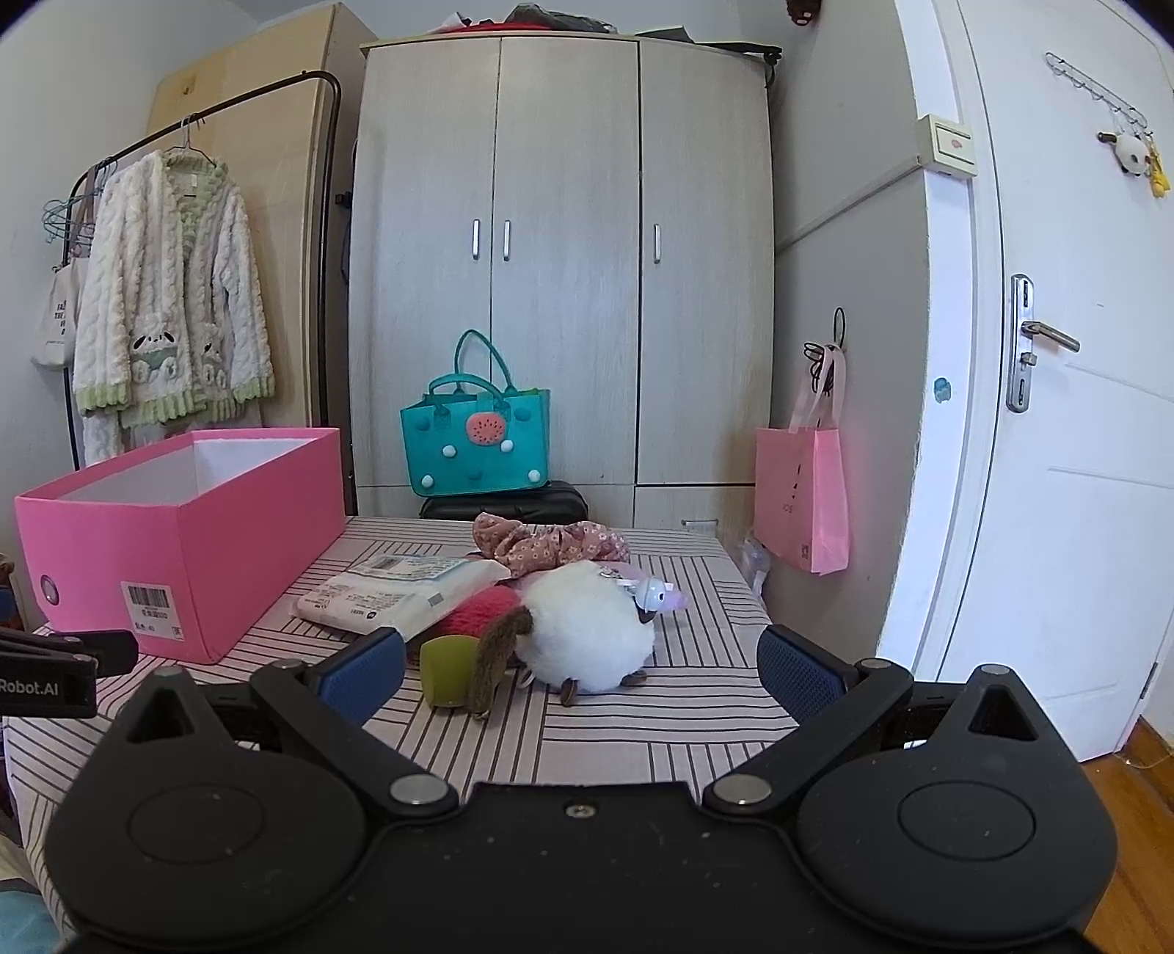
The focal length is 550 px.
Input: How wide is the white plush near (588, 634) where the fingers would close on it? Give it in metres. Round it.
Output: Approximately 0.07 metres.
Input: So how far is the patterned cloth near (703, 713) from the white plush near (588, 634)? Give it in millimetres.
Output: Approximately 80 millimetres.
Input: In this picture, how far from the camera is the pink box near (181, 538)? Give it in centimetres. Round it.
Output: Approximately 26 centimetres.
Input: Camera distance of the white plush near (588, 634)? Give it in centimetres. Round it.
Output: Approximately 29 centimetres.
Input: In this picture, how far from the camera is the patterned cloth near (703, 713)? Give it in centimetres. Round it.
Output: Approximately 29 centimetres.
